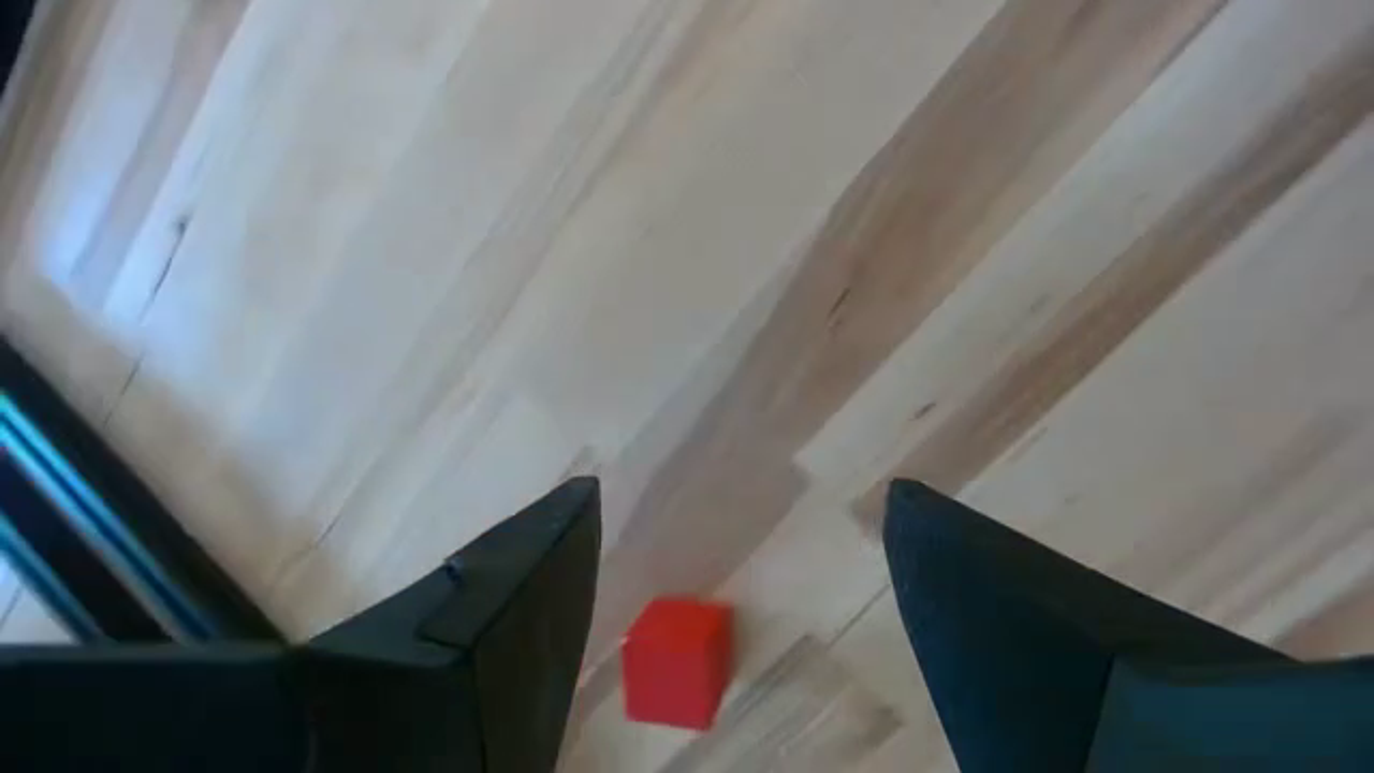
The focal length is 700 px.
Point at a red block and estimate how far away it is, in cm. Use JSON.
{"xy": [675, 647], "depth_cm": 21.6}
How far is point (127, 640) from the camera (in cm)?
31.2
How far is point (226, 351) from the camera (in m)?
0.283
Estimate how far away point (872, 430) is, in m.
0.209
